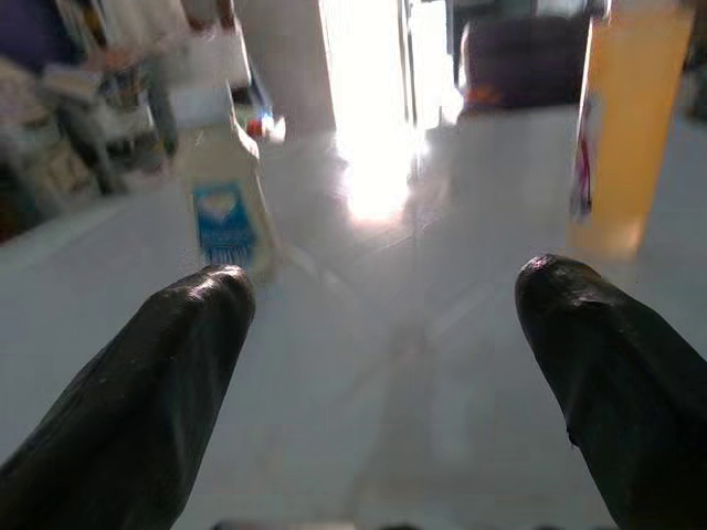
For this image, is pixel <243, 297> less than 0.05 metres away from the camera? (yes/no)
No
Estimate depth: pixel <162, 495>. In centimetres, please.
Approximately 6.3 centimetres.
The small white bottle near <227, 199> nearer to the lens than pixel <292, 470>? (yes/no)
No
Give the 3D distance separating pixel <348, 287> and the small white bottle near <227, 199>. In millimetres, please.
Approximately 104 millimetres.
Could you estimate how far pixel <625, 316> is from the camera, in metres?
The depth is 0.071 metres.
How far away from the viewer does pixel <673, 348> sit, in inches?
The camera is 2.5 inches from pixel <673, 348>.
